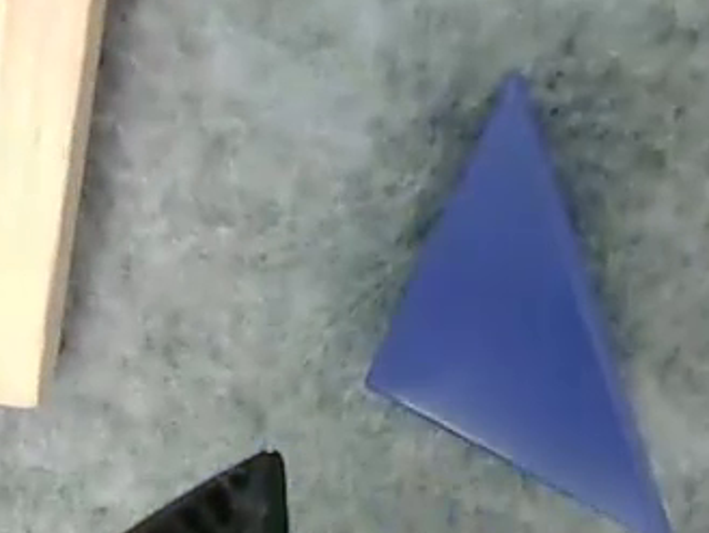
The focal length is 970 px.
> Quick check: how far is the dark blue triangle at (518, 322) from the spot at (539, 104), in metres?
Close to 0.031 metres.
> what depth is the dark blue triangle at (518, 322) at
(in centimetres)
I'd say 12.9 centimetres.
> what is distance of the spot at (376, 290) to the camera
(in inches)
Estimated at 5.7 inches.
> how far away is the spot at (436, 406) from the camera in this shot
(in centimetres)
About 13.3 centimetres.
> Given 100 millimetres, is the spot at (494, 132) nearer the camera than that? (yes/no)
No.
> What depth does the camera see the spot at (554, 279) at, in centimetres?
Estimated at 12.8 centimetres.
